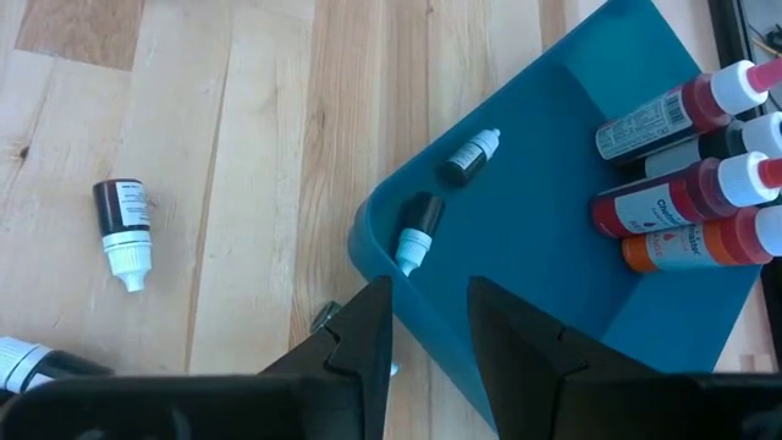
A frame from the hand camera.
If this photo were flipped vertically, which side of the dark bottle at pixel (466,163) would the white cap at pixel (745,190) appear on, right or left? right
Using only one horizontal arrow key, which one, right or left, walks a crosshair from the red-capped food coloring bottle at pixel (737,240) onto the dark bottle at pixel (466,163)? left
